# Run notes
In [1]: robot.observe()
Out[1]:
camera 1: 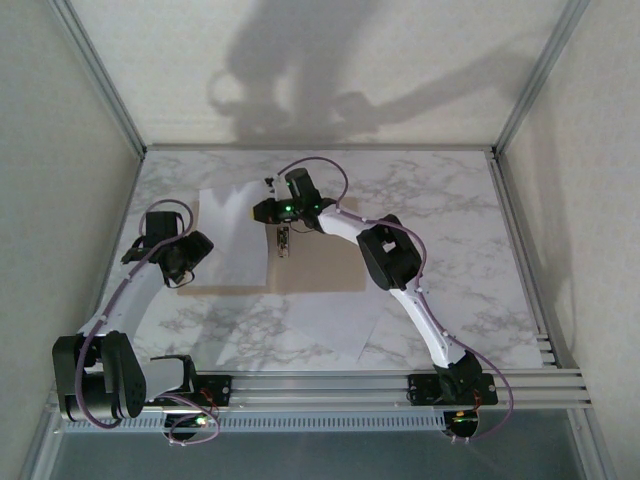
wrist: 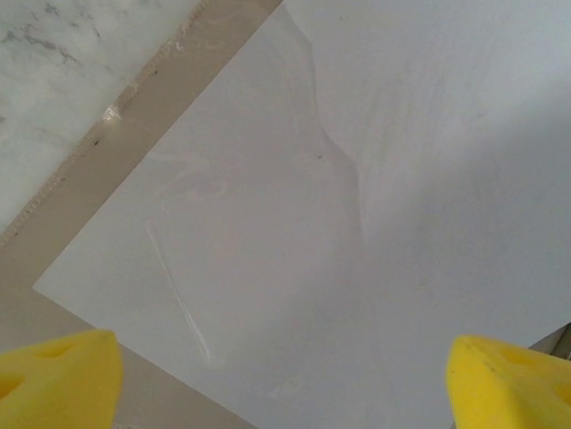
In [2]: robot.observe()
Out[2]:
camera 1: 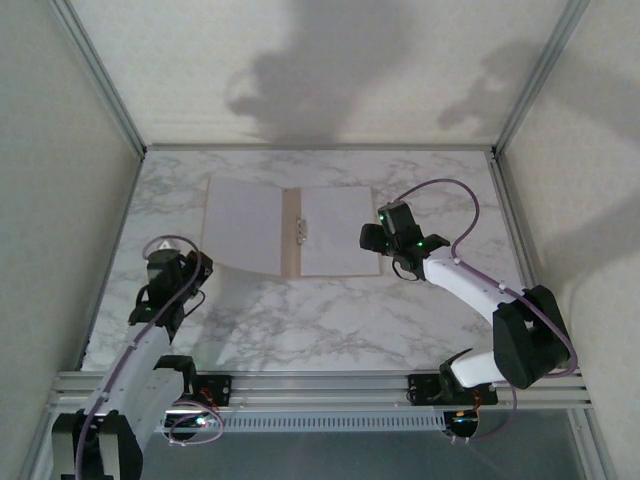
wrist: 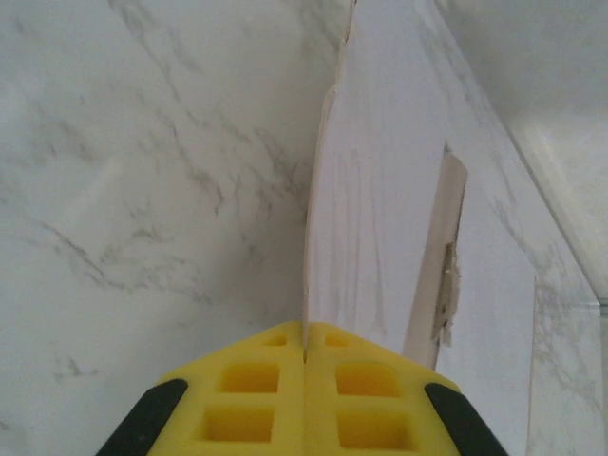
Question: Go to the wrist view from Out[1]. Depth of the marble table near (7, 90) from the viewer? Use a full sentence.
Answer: The marble table near (7, 90) sits 5.4 in from the camera.

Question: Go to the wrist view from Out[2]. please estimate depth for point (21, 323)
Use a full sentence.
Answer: The camera's distance to point (21, 323) comes out to 5.3 in.

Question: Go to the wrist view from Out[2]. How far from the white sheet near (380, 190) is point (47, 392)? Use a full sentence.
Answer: The estimated distance from the white sheet near (380, 190) to point (47, 392) is 9.5 in.

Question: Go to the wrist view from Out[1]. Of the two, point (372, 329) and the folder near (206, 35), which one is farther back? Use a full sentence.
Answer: Between point (372, 329) and the folder near (206, 35), the greater distance from the camera belongs to point (372, 329).

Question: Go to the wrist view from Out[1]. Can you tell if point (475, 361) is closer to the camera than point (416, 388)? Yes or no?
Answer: yes

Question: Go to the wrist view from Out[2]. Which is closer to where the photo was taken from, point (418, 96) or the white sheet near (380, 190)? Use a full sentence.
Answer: Of point (418, 96) and the white sheet near (380, 190), the camera is closer to the white sheet near (380, 190).

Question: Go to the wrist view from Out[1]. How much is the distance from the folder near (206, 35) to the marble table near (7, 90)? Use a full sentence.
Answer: Taking depth into account, the folder near (206, 35) and the marble table near (7, 90) are 2.7 in apart.

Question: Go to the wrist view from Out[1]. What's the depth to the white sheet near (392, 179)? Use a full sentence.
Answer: Judging by eye, the white sheet near (392, 179) is 7.8 in from the camera.

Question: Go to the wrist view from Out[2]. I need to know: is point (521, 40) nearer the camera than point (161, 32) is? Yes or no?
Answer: no

